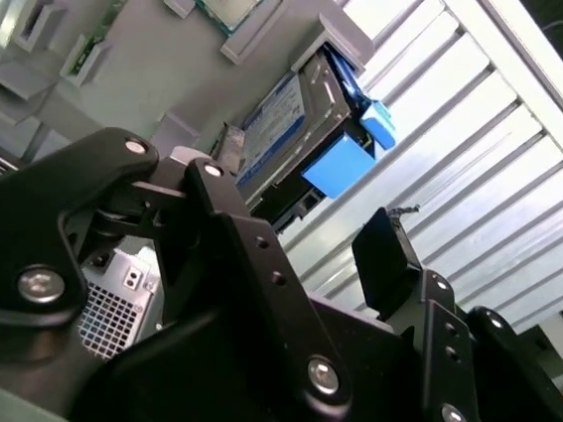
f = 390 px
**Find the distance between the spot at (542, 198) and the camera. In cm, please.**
Its depth is about 36.5 cm.

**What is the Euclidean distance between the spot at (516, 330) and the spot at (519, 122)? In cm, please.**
About 26.8 cm apart.

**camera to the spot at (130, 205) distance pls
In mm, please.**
Looks like 96 mm.

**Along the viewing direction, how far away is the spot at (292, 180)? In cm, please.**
That's 17.6 cm.

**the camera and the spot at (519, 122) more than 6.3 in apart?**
yep

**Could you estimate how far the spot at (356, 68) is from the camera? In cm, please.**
Roughly 25.6 cm from the viewpoint.

